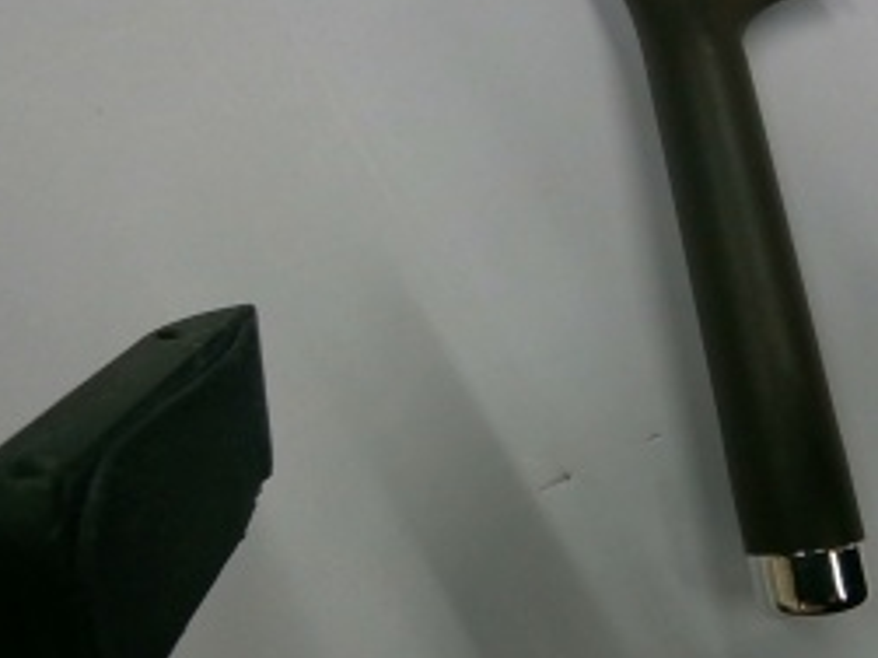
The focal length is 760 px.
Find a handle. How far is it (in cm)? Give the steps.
Position in the image: (781, 435)
Endpoints: (691, 29), (807, 552)
Span in pixels = √((807 − 691)² + (552 − 29)²) = 536 px
Actual span ≈ 9.4 cm
Distance = focal length × actual span ÷ span in pixels = 760 × 9.4 ÷ 536 = 13.3 cm
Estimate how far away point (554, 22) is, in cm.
15.5
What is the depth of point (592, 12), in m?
0.15
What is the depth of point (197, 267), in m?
0.14
